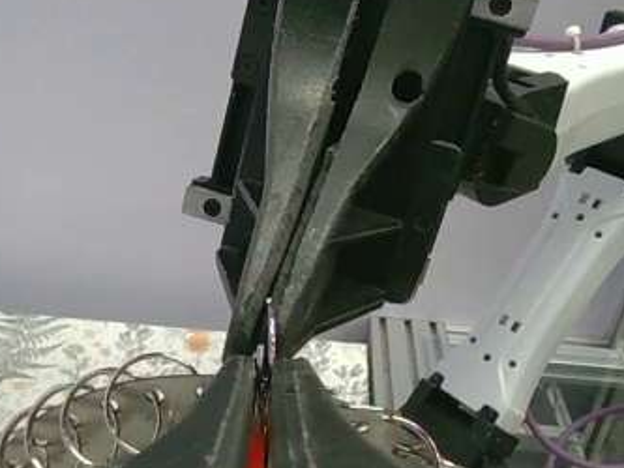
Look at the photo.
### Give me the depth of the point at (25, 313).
Approx. 0.826 m.

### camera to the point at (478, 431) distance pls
Approx. 0.503 m.

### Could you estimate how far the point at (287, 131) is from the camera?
Approx. 0.175 m.

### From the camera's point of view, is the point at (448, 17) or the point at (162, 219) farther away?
The point at (162, 219).

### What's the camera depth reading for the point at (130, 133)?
Approx. 0.775 m.

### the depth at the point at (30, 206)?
Approx. 0.818 m.

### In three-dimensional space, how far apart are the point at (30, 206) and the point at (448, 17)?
Approx. 0.725 m.

